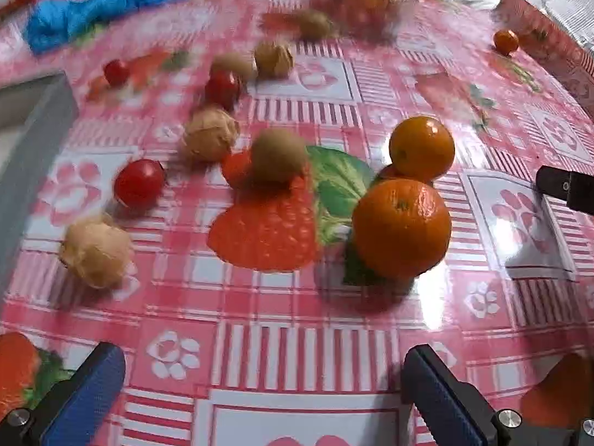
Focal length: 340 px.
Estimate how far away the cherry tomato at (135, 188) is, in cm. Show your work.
True size ~ 2.5 cm
Endpoints: (122, 205), (157, 160)
Apparent size = sqrt((157 - 122)**2 + (205 - 160)**2) = 57 px
Distance from the camera = focal length * true size / apparent size = 340 * 2.5 / 57 = 14.9 cm
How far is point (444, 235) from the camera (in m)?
0.110
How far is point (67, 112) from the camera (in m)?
0.171
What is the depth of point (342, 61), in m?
0.237
